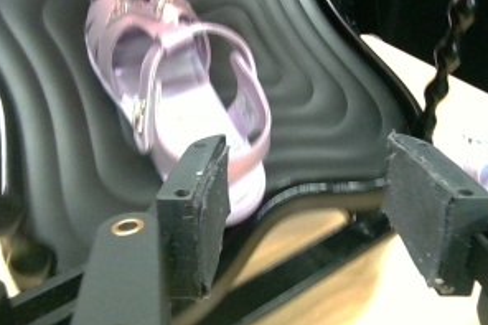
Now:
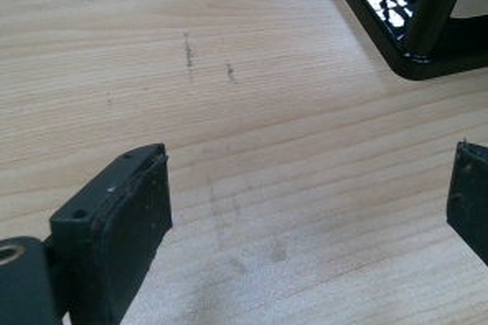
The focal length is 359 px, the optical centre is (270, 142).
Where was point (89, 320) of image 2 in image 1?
on the gripper
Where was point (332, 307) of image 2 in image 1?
out of view
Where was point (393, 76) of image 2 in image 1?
out of view
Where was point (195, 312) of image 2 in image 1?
out of view
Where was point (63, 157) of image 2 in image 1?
out of view
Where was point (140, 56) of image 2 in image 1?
out of view
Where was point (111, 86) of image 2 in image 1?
out of view
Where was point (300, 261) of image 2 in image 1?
out of view
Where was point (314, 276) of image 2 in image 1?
out of view
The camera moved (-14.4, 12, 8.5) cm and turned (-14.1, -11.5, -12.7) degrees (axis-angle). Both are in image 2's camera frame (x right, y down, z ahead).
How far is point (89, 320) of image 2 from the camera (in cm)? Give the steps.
Match in image 1: it moves with the camera, so can't triangulate
Depth by eye ~ 6.8 cm
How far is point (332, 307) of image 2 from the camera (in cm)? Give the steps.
Match in image 1: out of view, so can't triangulate
Depth by eye ~ 12.7 cm
